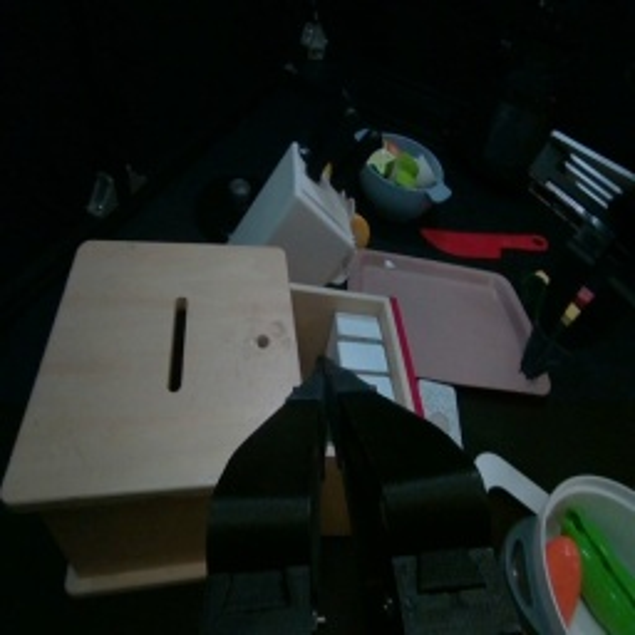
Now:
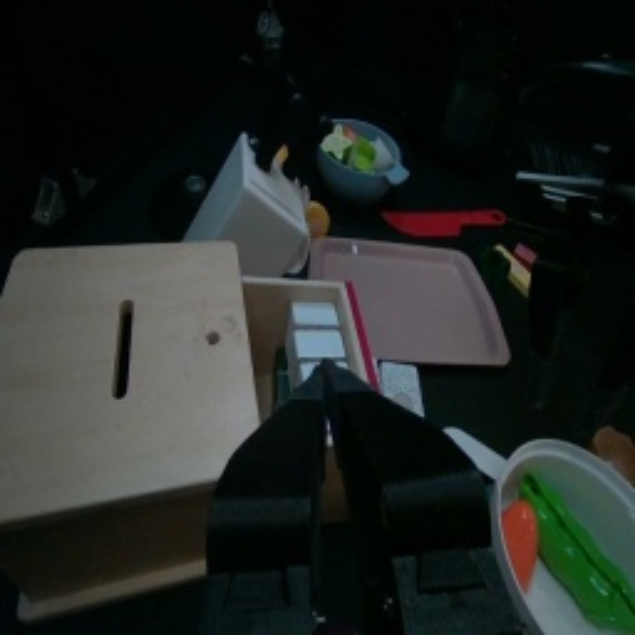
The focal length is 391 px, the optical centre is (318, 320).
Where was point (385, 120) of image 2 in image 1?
[427, 137]
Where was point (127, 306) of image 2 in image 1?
[182, 303]
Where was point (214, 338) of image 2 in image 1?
[264, 342]
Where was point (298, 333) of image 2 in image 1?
[342, 344]
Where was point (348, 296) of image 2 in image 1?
[393, 311]
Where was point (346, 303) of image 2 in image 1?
[390, 319]
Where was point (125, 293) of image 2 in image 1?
[180, 290]
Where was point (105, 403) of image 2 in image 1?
[161, 394]
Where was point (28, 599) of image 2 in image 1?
[76, 574]
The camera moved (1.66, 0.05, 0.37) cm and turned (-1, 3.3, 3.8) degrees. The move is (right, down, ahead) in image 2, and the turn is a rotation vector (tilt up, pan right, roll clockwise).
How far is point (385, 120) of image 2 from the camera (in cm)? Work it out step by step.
Match in image 1: (427, 137)
Lens distortion: small, but non-square pixels can throw off triangulation
Depth: about 70.9 cm
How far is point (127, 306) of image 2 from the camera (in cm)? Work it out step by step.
Match in image 1: (182, 303)
Lens distortion: small
With the camera's turn undone = (182, 303) rotated by (1, -3.3, -3.8) degrees = (155, 306)
Shift in x = 155 - 127 = 28 px
Pixels from centre = 155 - 318 = -163 px
Depth = (focal length * move right - pixels from centre * move ahead) / shift = (391 * 1.66 - (-163) * 0.37) / 28 = (649.06 - (-60.31)) / 28 = 709.37 / 28 = 25.3 cm
